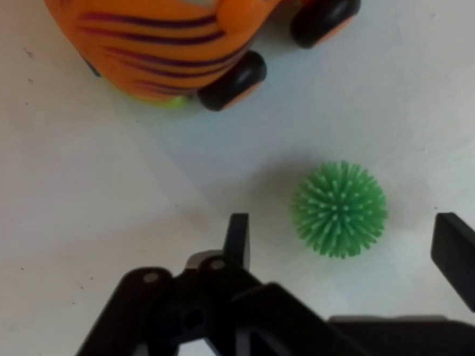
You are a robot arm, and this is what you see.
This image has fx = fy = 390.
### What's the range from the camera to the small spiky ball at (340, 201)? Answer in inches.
About 6.1in from the camera.

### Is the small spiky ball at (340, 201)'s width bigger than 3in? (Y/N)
N.

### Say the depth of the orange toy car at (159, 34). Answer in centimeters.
The depth is 11.3cm.

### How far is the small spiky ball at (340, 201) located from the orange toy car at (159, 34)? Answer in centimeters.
Just about 8.9cm.

